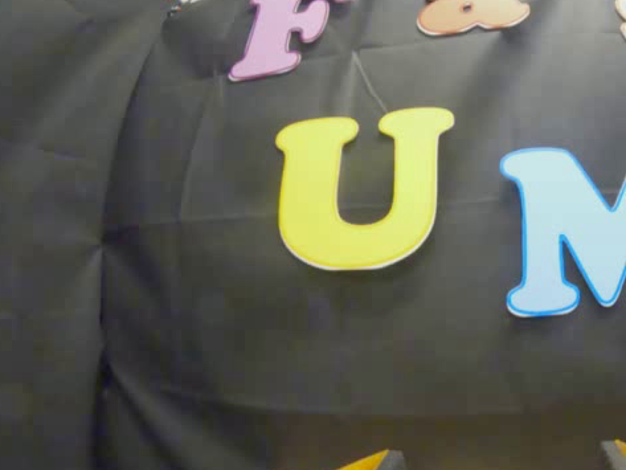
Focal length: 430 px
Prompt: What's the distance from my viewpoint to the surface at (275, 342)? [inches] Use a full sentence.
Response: The camera sees the surface at (275, 342) at a depth of 31.4 inches.

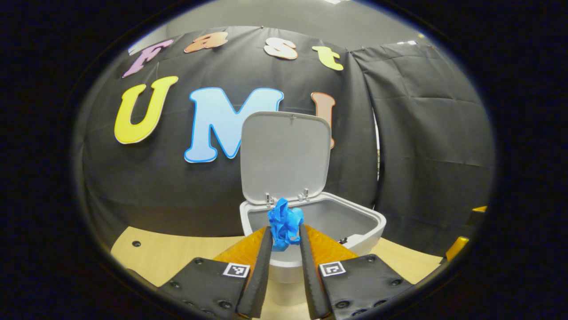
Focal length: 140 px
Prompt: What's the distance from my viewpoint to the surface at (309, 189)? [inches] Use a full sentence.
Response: The camera sees the surface at (309, 189) at a depth of 13.5 inches.

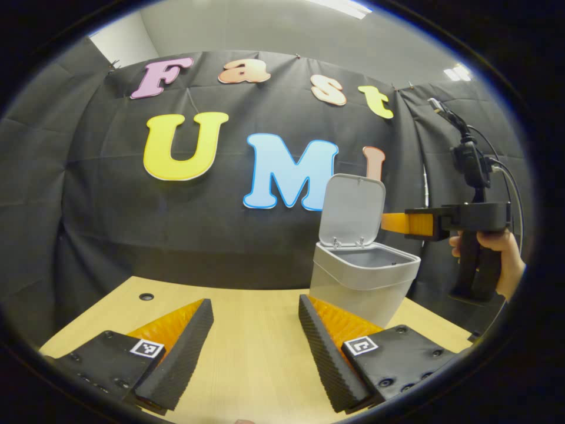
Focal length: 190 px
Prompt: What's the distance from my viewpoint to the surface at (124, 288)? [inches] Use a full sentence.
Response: The camera sees the surface at (124, 288) at a depth of 18.6 inches.

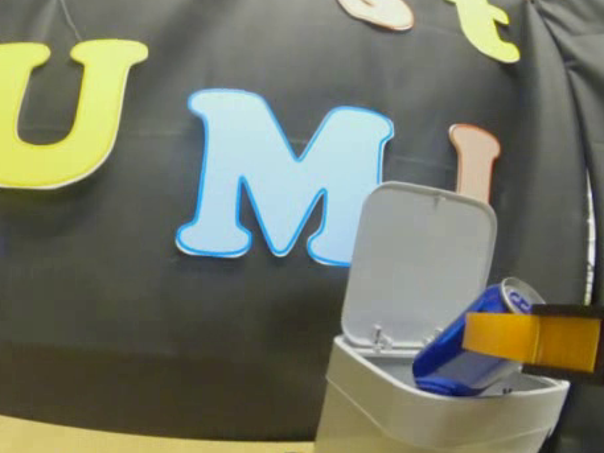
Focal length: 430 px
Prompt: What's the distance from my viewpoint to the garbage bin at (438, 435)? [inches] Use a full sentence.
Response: The camera sees the garbage bin at (438, 435) at a depth of 11.4 inches.

